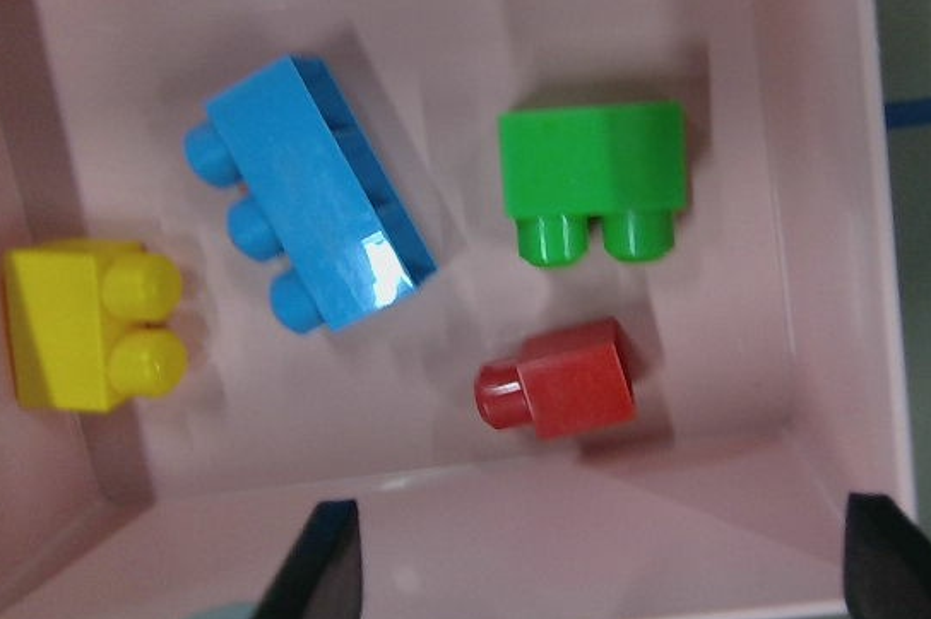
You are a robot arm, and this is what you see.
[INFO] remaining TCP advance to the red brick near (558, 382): 13 centimetres
